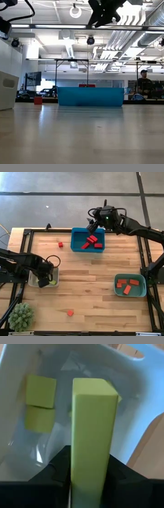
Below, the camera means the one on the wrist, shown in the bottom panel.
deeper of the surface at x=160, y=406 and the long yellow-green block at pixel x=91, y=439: The surface at x=160, y=406.
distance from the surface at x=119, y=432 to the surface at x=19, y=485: 0.186 metres.
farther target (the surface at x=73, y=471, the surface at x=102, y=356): The surface at x=102, y=356.
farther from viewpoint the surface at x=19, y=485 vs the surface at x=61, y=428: The surface at x=61, y=428.
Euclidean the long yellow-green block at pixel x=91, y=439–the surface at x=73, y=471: 0.018 metres.
